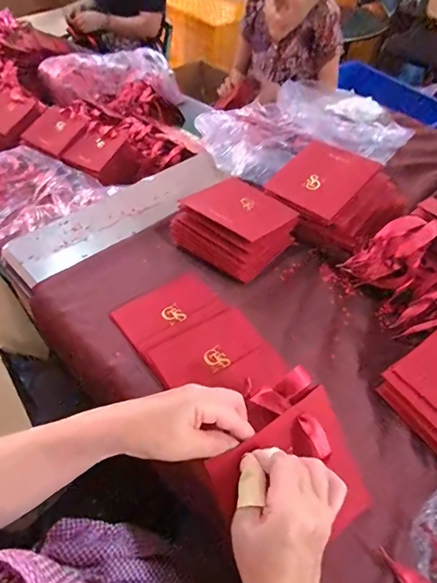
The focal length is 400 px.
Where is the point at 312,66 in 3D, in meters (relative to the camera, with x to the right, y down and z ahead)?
(0.328, -0.784, 1.405)

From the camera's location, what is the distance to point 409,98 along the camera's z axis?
2.027m

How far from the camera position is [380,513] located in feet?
1.377

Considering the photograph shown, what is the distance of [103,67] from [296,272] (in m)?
1.184

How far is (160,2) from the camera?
1.995m

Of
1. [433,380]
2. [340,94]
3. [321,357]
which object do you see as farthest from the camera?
[340,94]

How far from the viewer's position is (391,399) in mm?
493

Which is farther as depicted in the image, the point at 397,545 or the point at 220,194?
the point at 220,194

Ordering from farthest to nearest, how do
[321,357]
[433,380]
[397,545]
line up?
[321,357] → [433,380] → [397,545]

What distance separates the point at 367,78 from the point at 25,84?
1.614m

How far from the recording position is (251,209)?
63.2cm

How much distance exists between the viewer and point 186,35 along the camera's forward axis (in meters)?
2.440

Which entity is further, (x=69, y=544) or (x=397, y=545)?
(x=69, y=544)

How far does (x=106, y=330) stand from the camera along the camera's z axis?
1.819 ft

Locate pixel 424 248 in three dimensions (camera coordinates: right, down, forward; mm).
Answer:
(284, -59, 554)

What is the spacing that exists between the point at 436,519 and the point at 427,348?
189mm

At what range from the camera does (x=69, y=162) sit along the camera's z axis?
1100mm

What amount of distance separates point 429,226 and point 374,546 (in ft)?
1.296

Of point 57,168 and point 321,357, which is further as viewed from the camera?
point 57,168

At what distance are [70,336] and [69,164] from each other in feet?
2.344

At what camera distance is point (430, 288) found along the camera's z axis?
22.09 inches

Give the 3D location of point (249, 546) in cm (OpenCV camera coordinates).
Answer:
(2.3, 19.3, 30.5)

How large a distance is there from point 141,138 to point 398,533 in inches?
44.55
